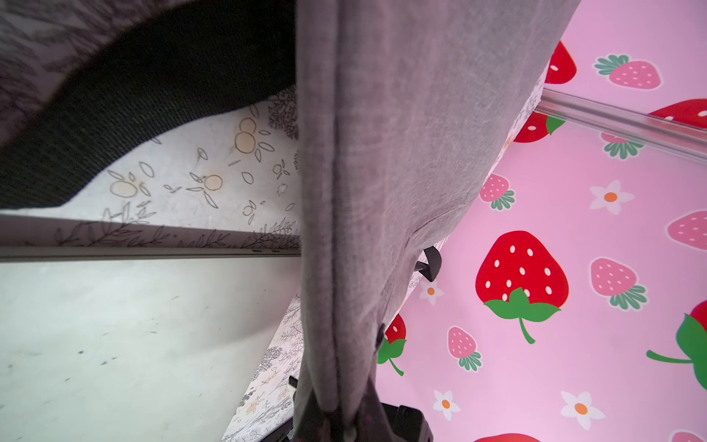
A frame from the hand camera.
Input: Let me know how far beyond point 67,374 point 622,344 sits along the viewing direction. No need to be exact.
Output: Something like 35 centimeters.
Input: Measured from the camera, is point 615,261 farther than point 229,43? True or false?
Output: True
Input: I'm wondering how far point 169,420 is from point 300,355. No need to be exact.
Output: Roughly 14 centimeters.
